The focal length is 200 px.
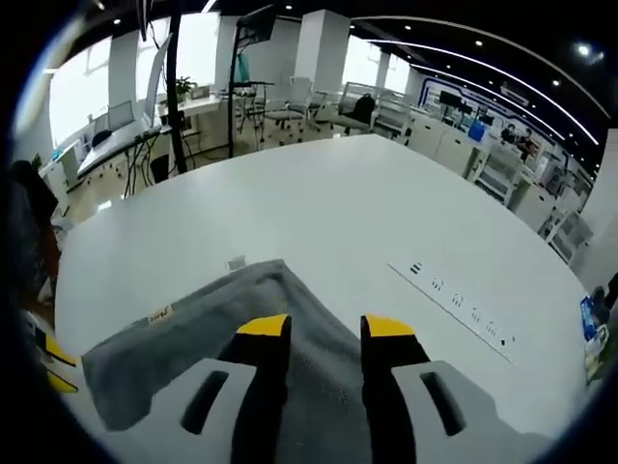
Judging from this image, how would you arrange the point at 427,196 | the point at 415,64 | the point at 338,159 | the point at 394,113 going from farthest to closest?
the point at 415,64 > the point at 394,113 > the point at 338,159 > the point at 427,196

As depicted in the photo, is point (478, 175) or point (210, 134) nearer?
point (478, 175)

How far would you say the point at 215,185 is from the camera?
38.0 centimetres

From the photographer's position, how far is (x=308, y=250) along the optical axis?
280mm

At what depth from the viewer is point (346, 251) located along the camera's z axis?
0.942 ft

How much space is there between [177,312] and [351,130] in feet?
8.50

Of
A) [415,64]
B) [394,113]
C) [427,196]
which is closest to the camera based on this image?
[427,196]

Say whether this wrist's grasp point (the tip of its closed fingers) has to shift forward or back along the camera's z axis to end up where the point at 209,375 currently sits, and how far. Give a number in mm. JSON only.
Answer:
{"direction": "back", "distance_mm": 80}

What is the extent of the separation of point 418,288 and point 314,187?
274mm

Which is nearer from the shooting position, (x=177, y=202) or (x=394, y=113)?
(x=177, y=202)

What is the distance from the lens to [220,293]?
208mm

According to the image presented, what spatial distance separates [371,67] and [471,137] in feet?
12.39

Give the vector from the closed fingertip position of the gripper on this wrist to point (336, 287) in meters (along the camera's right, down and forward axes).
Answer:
(0.009, 0.019, 0.113)

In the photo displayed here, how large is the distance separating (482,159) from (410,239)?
227.7cm

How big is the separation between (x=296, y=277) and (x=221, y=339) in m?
0.12

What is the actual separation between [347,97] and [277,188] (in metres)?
2.64

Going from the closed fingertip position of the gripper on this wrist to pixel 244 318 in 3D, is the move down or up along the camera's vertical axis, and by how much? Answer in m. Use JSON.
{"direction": "down", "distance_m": 0.043}

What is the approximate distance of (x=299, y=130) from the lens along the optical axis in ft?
10.34

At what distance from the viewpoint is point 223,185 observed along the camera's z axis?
15.03 inches

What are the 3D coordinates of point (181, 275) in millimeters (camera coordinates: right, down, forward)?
(-179, 63, 215)

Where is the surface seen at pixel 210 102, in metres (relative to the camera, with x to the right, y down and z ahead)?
(-0.991, -1.122, 1.430)

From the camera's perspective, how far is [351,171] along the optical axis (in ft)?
1.61

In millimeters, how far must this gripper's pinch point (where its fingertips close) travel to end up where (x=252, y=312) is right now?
116

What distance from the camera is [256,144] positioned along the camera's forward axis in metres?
2.56

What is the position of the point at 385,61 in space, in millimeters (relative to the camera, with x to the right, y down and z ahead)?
(1905, -4738, 4256)

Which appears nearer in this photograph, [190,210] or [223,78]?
[190,210]

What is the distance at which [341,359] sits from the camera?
0.17m
